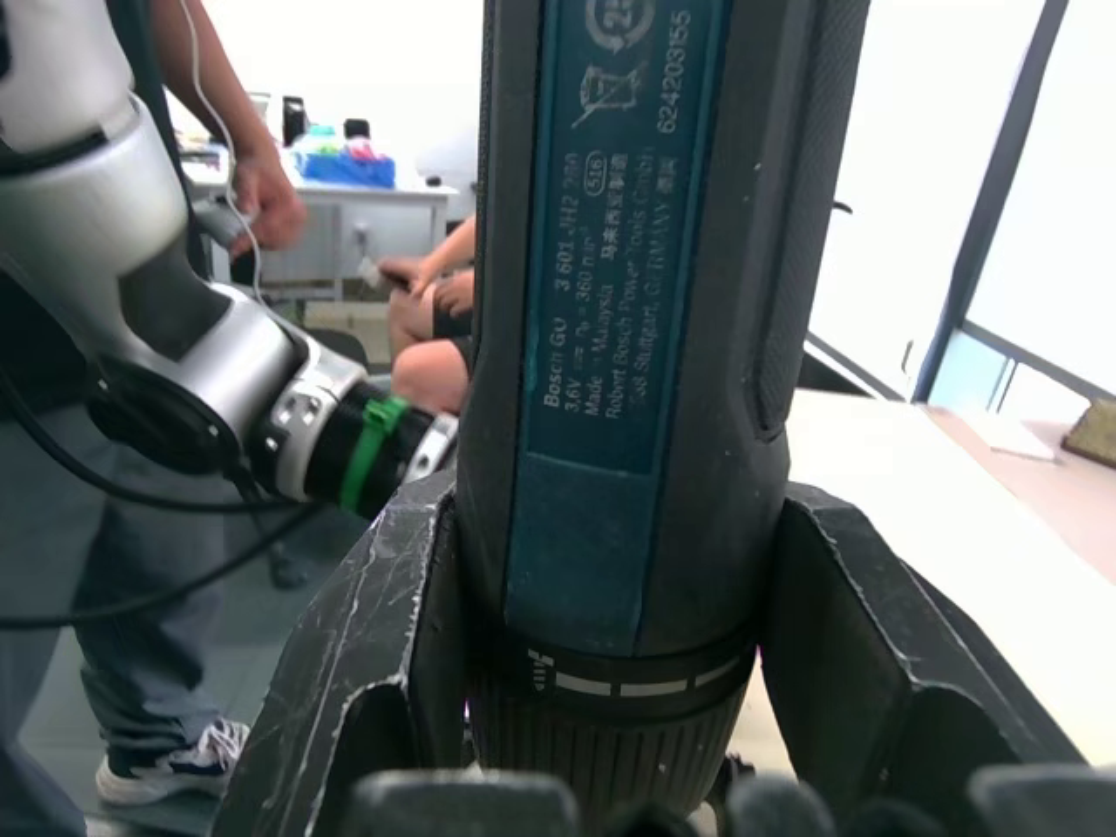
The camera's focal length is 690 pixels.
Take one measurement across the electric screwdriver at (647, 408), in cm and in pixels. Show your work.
Actual size: about 3.2 cm
Edges: (469, 397), (785, 418)
Size in pixels = sqrt((785 - 469)^2 + (418 - 397)^2) = 317 px
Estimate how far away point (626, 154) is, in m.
0.059
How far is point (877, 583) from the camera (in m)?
0.066
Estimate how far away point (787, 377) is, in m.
0.067
